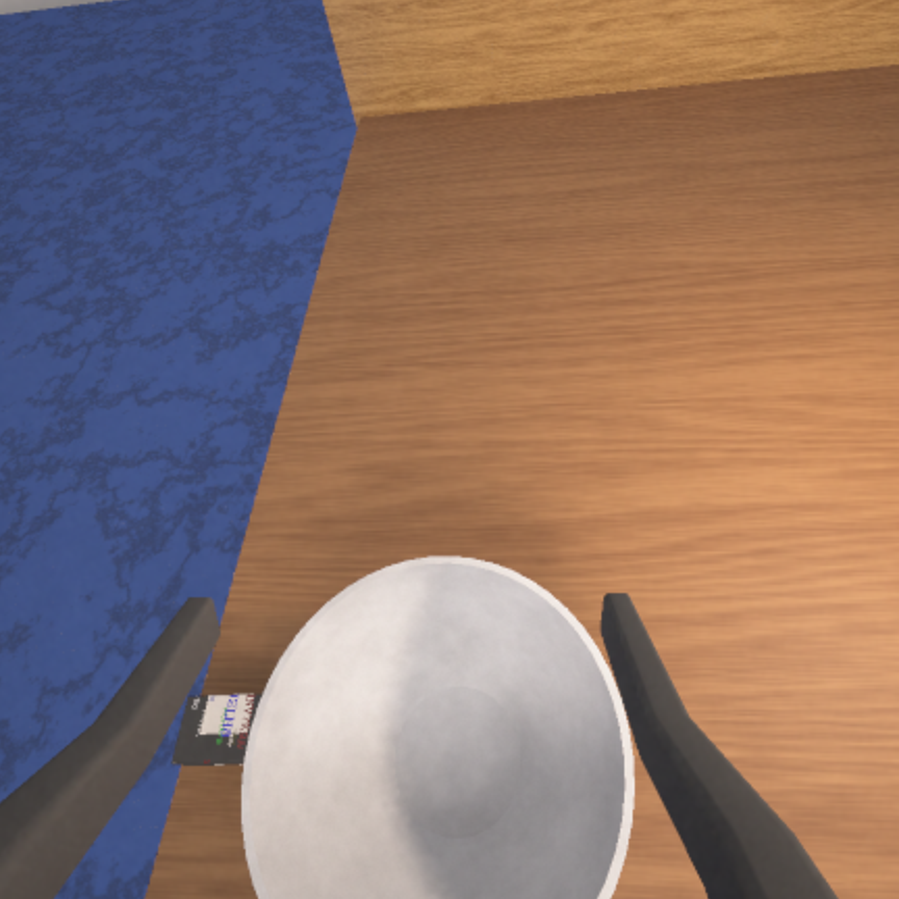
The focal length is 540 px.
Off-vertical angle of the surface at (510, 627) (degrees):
27
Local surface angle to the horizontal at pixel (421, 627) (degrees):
61
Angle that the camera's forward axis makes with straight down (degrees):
32
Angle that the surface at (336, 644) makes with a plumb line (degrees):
20
